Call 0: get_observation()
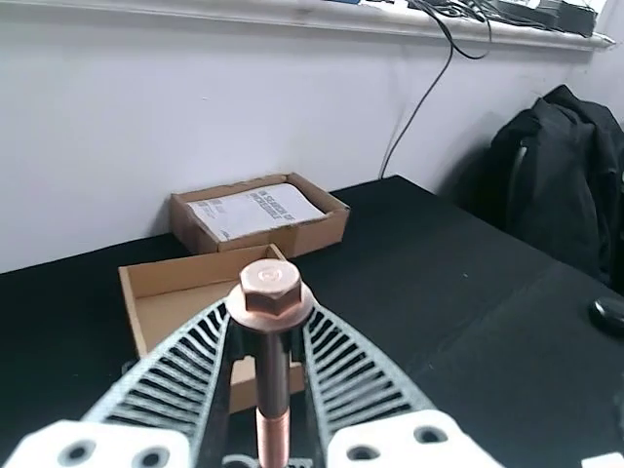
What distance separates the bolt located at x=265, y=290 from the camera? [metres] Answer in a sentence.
Relative to the camera, the bolt located at x=265, y=290 sits at a depth of 0.102 m.
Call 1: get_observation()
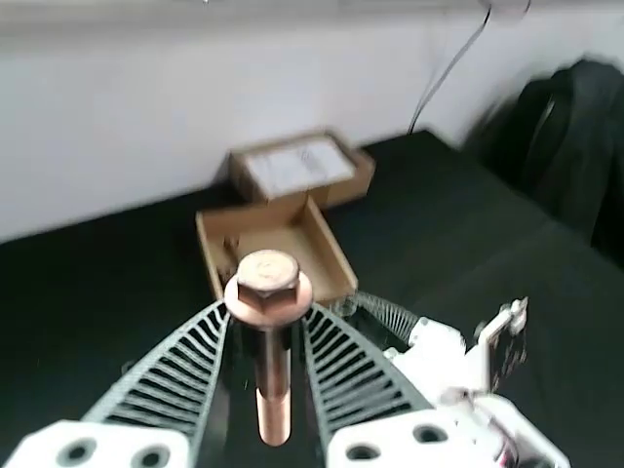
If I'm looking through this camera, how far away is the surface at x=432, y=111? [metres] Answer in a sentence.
In this image, the depth of the surface at x=432, y=111 is roughly 0.832 m.
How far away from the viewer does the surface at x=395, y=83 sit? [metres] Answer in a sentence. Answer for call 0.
The z-distance from the camera to the surface at x=395, y=83 is 0.707 m.
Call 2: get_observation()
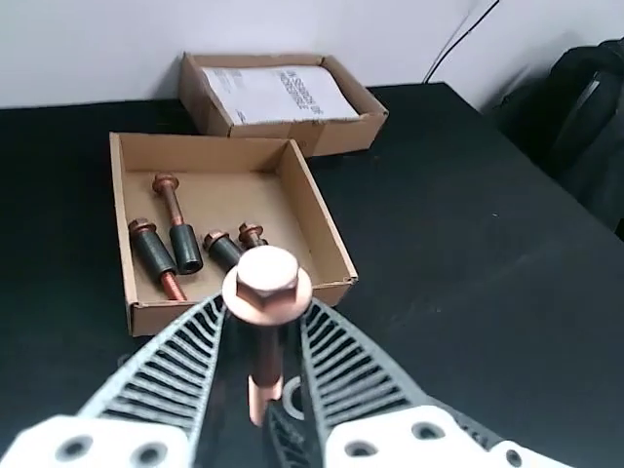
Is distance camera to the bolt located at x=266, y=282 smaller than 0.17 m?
yes
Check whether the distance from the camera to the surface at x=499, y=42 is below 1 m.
yes
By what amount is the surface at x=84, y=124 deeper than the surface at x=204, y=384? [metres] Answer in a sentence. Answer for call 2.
The additional distance from the camera to the surface at x=84, y=124, beyond the surface at x=204, y=384, is 0.306 m.
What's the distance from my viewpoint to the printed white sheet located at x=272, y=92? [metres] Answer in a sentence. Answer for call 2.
The z-distance from the camera to the printed white sheet located at x=272, y=92 is 0.443 m.
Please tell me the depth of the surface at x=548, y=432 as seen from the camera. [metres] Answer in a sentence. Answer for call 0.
The surface at x=548, y=432 appears at a camera distance of 0.386 m.
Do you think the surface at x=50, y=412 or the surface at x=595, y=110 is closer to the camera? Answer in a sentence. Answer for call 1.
Between the surface at x=50, y=412 and the surface at x=595, y=110, the one that comes first in depth is the surface at x=50, y=412.
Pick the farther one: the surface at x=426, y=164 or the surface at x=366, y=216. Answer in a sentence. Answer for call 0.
Checking the surface at x=426, y=164 against the surface at x=366, y=216, the farther from the camera turns out to be the surface at x=426, y=164.
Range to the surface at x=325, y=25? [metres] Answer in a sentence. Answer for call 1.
The camera is separated from the surface at x=325, y=25 by 0.567 m.
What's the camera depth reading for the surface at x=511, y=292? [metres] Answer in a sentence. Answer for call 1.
Judging by eye, the surface at x=511, y=292 is 0.605 m from the camera.
